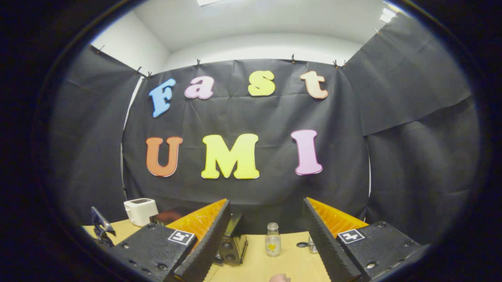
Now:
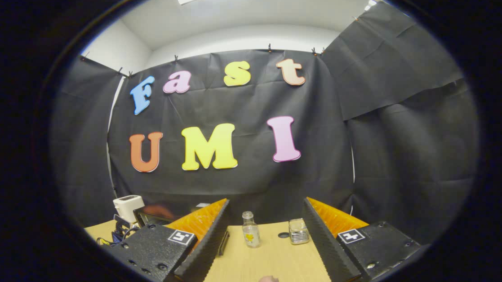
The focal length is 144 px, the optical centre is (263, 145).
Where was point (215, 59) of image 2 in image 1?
[238, 67]
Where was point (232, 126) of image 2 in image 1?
[255, 137]
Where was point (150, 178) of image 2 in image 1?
[166, 184]
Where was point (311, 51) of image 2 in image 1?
[333, 64]
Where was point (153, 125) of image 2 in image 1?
[172, 129]
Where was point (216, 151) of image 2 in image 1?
[238, 161]
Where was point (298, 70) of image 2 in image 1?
[321, 83]
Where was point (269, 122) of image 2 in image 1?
[293, 135]
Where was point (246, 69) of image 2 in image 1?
[271, 79]
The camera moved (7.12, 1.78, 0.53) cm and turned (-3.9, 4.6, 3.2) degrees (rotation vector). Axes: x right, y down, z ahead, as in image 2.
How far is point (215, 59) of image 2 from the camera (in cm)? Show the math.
Match in image 1: (238, 67)
Lens distortion: too large to triangulate
Depth ≈ 91.8 cm
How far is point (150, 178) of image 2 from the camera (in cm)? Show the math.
Match in image 1: (166, 184)
Lens distortion: too large to triangulate
Depth ≈ 74.5 cm
